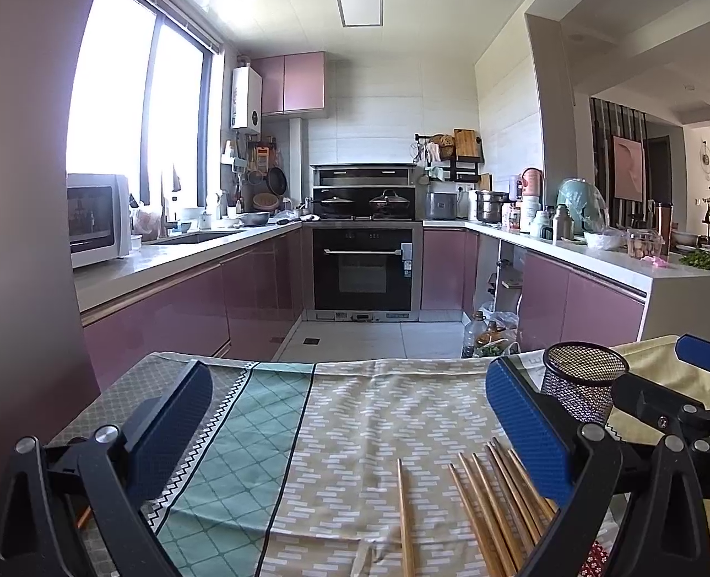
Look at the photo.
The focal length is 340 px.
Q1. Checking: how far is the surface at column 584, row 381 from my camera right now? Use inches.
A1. It's roughly 8.7 in from the lens.

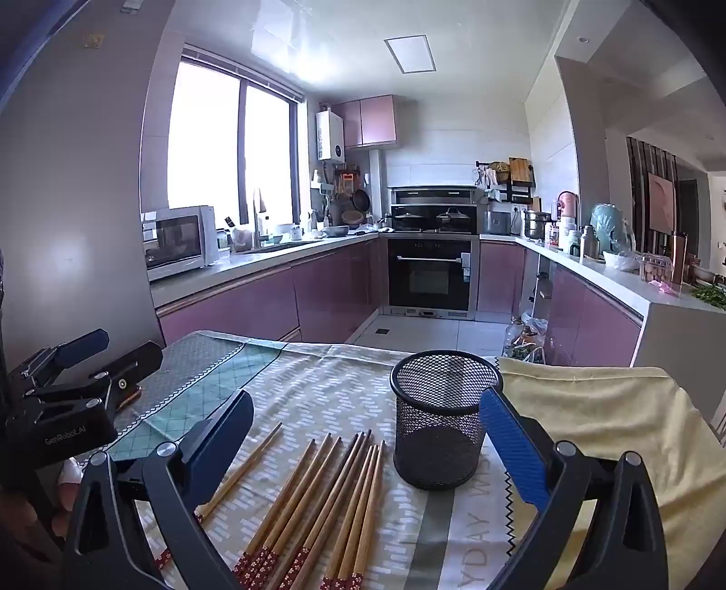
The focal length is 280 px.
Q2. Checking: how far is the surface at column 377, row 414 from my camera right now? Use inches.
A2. It's roughly 12.2 in from the lens.

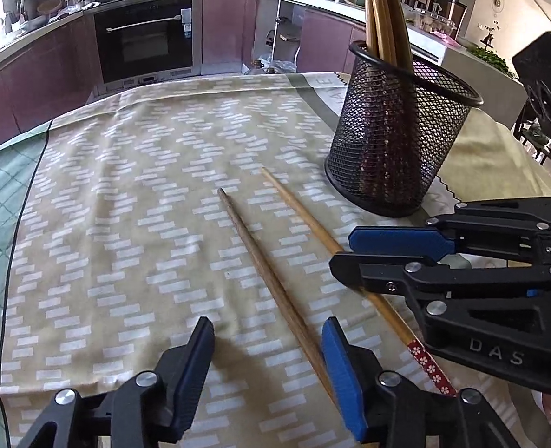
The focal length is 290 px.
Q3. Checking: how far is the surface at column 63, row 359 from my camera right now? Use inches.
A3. It's roughly 3.9 in from the lens.

